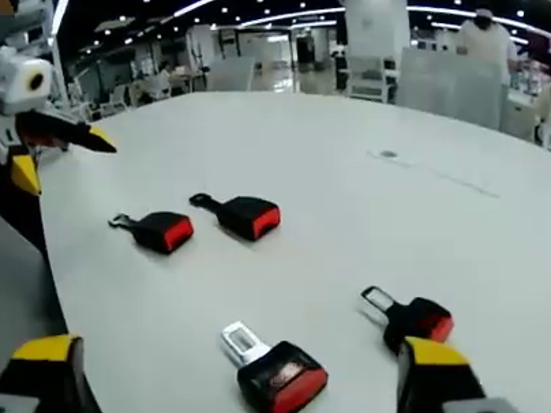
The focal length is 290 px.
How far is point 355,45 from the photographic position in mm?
4397

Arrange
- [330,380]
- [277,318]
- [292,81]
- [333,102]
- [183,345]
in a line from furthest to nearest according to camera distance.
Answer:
[292,81] > [333,102] > [277,318] > [183,345] > [330,380]

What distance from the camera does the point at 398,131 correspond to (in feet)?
2.388

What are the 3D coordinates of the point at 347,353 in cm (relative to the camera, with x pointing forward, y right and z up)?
(20.1, 6.0, -11.3)

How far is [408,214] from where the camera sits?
0.373 meters

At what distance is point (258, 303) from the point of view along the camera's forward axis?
252mm

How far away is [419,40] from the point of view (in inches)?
192.31

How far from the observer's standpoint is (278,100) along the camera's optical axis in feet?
3.939

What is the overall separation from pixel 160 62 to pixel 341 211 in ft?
21.142

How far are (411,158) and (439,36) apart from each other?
6.375 metres

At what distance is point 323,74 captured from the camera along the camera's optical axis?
17.657 ft

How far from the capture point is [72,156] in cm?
76.7

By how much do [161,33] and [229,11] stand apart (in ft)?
5.307

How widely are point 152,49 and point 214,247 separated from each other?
253.88 inches

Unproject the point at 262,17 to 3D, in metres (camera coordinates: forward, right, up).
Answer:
(5.527, -0.113, 4.275)

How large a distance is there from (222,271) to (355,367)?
0.537ft

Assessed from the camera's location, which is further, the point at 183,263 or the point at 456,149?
the point at 456,149

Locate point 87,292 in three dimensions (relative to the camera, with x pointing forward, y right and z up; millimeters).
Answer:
(259, -203, -95)

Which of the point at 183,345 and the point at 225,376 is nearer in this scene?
the point at 225,376

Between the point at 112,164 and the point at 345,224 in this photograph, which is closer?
the point at 345,224

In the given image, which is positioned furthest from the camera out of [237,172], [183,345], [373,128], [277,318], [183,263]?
[373,128]

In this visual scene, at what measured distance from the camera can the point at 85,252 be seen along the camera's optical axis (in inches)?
12.67

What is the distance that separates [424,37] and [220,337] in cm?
678.8
